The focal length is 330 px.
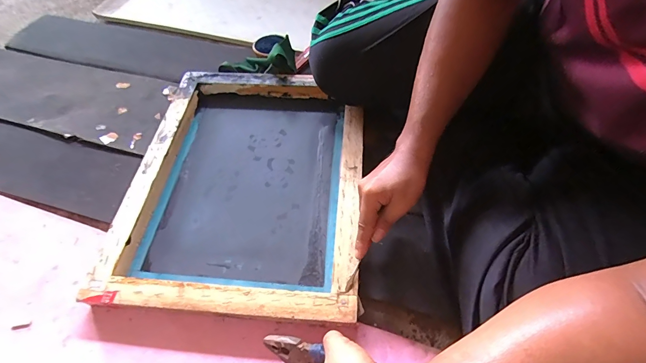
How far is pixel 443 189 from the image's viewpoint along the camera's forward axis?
0.51 metres

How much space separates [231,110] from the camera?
679mm

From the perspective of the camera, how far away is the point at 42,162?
61.2cm

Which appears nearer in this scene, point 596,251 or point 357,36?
point 596,251

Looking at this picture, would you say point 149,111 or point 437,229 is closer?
point 437,229

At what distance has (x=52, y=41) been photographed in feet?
2.67

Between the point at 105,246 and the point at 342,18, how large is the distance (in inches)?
19.76

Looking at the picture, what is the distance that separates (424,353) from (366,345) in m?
0.07

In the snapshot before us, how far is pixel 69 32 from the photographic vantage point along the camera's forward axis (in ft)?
2.74

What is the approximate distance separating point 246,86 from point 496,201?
0.50 meters

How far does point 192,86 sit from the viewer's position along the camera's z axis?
672 millimetres

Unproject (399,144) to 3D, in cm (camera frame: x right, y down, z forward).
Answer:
(10.7, -5.2, 46.3)

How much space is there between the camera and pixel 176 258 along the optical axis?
0.50m

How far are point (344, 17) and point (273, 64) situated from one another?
0.20 m

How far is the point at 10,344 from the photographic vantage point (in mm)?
438

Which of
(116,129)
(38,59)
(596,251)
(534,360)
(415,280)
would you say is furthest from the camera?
(38,59)

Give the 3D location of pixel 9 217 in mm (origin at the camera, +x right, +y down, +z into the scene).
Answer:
(-513, 60, 544)

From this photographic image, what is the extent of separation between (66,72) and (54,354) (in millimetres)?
610

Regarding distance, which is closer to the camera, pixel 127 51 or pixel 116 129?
pixel 116 129

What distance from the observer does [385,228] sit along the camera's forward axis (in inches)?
17.61

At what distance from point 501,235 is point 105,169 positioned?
64.8 cm

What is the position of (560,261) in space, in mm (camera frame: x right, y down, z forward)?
(251, 85, 350)

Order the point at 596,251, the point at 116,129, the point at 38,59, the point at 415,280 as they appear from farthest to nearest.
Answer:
the point at 38,59 > the point at 116,129 > the point at 415,280 > the point at 596,251
